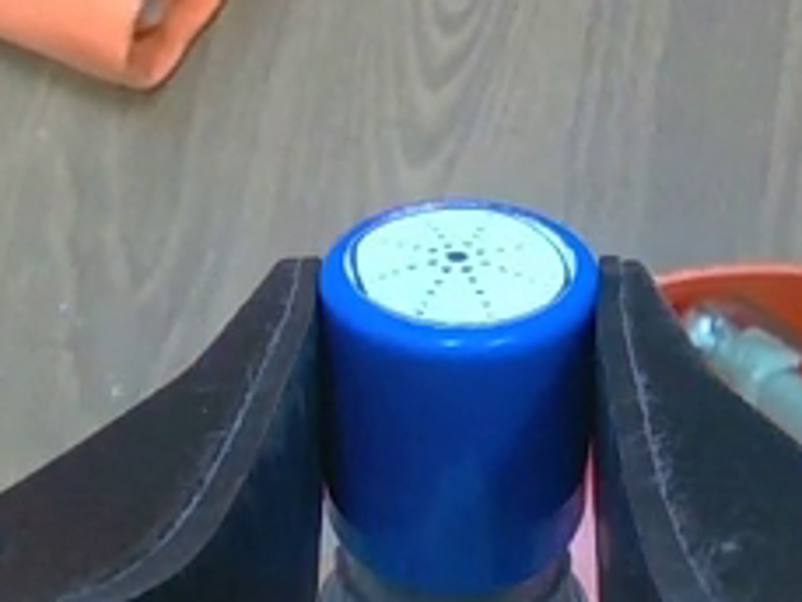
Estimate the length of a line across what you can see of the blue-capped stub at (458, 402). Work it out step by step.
Real size ≈ 3.7 cm
Opposite edges: (458, 201), (458, 589)
Size in the image = 589 - 201 = 388 px
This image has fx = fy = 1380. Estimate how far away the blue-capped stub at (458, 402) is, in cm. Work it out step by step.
Distance from the camera = focal length × real size / size in the image = 1380 × 3.7 / 388 = 13.2 cm
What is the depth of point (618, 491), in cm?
8.9
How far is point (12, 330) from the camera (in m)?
0.33
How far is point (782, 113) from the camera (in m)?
0.35
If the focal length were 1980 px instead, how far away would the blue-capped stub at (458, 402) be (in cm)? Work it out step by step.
Distance from the camera = focal length × real size / size in the image = 1980 × 3.7 / 388 = 18.9 cm
